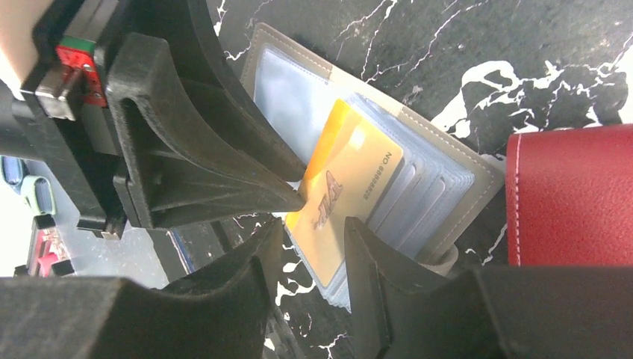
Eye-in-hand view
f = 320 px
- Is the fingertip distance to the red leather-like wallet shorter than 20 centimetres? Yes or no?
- yes
